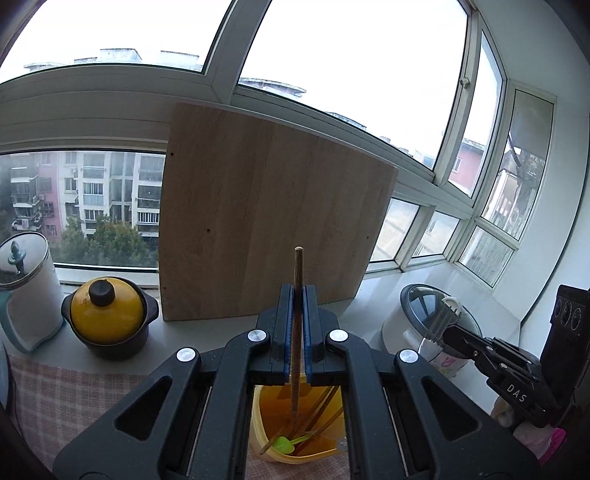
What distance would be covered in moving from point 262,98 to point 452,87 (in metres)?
0.893

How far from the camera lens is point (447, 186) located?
84.8 cm

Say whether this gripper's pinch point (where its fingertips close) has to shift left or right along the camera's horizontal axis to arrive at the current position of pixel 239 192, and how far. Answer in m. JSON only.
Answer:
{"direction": "left", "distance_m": 0.097}

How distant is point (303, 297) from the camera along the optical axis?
0.365 ft

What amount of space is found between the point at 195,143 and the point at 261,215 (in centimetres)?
18.0

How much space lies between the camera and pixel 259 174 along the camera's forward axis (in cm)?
38.6

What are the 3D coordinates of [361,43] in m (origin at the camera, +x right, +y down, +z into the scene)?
(0.179, -0.514, 0.436)

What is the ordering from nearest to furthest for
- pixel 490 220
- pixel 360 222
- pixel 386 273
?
1. pixel 360 222
2. pixel 386 273
3. pixel 490 220

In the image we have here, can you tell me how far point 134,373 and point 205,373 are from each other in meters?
0.369

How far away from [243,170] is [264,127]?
0.084 meters

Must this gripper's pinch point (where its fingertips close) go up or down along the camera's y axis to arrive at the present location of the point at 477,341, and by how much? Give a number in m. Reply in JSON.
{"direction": "down", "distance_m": 0.059}

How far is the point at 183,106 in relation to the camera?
277 mm

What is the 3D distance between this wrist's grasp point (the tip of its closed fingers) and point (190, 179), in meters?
0.289

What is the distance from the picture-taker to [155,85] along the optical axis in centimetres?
25.5

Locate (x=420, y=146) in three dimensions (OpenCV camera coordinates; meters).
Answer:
(0.478, -0.333, 0.737)

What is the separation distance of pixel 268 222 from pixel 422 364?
39.3 centimetres

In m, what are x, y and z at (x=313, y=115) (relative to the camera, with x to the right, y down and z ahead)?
(0.041, -0.266, 0.467)

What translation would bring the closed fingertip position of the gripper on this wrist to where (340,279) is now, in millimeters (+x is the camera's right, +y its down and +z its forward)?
(124, 93, 486)

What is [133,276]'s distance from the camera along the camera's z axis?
0.434 m

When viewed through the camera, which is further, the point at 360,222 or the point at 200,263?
the point at 360,222

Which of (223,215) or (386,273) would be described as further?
(386,273)

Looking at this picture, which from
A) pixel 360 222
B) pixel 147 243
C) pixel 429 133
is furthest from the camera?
pixel 429 133

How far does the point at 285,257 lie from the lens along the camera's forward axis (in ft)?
1.601

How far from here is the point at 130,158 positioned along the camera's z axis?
34.3 centimetres

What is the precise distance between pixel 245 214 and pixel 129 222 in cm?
27.8

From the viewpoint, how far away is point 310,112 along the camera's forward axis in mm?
460

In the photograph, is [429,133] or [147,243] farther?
[429,133]
